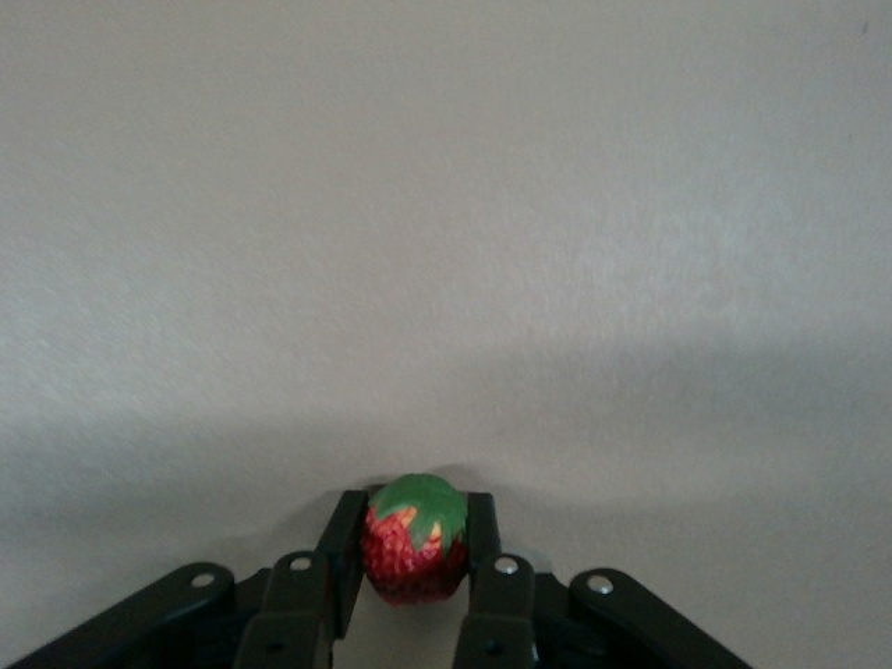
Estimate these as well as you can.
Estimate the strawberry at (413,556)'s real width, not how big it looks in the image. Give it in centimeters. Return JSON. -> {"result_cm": 2.6}
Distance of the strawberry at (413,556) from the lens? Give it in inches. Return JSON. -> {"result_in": 5.1}
